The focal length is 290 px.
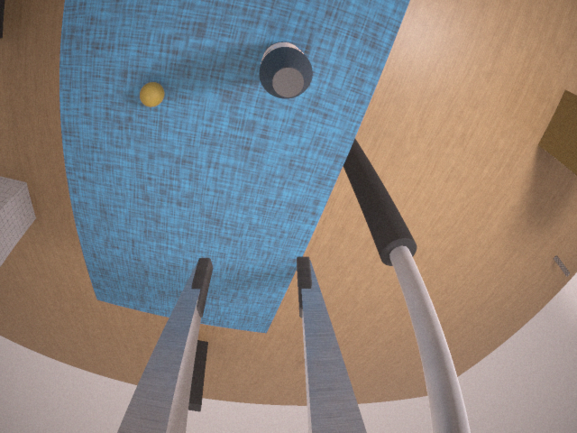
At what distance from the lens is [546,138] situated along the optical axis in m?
1.317

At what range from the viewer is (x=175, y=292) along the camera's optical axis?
2.325 feet

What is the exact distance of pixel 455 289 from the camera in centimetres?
225.5

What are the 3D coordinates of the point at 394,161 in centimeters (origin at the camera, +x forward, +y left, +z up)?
(147.0, -56.5, 29.1)

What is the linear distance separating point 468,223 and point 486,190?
275mm

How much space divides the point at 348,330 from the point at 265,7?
2618mm

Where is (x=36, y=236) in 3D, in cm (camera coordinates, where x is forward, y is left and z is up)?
(166.0, 194.6, -15.7)

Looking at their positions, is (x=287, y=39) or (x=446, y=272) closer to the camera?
(x=287, y=39)

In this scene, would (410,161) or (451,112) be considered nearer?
(451,112)

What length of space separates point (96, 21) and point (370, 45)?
434 millimetres

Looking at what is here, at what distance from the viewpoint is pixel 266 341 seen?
8.371 feet

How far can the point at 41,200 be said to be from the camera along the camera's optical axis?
147.3cm

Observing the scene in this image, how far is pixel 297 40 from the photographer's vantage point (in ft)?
1.225

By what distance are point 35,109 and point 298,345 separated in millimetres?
2829

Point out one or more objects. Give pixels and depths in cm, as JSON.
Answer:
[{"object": "ball", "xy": [151, 94], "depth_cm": 37.2}, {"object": "bottle", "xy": [285, 76], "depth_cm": 25.5}]

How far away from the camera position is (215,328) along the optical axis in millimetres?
2386

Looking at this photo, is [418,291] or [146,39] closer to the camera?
[146,39]

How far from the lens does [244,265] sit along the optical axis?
653 millimetres
